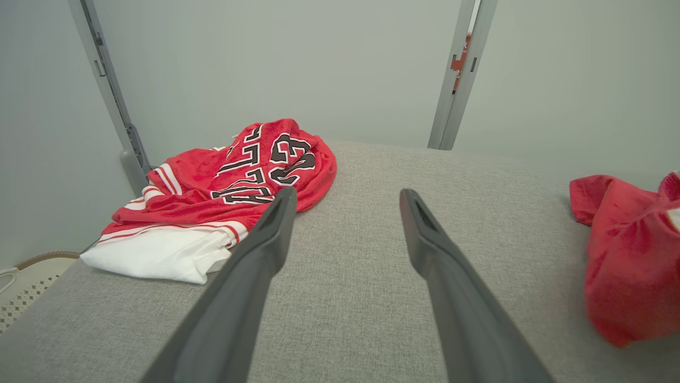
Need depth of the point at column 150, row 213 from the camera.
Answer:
27cm
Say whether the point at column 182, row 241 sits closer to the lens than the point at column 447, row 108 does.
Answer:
yes
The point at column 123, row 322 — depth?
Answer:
19cm
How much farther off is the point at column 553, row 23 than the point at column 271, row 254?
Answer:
50cm
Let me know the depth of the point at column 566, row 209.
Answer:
31cm
